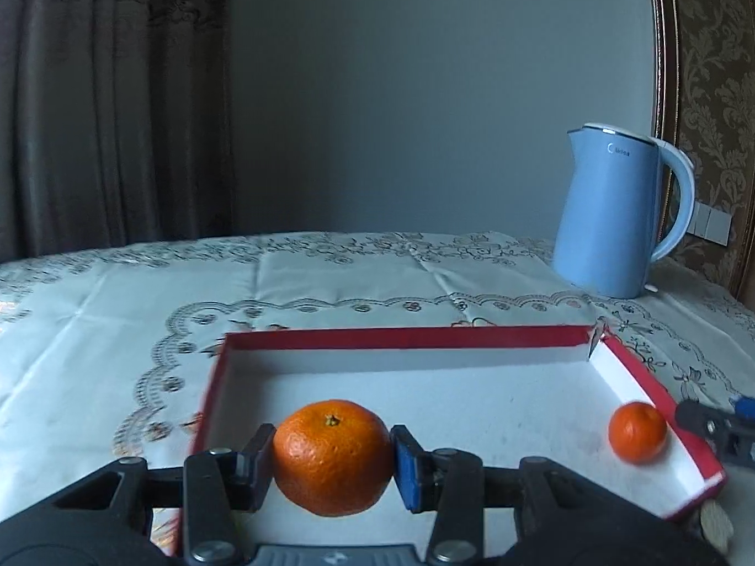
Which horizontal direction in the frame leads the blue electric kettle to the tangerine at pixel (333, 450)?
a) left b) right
a) left
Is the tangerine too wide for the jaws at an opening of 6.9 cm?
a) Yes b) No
b) No
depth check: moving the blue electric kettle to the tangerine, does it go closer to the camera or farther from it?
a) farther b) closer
b) closer
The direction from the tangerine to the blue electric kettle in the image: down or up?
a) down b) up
b) up
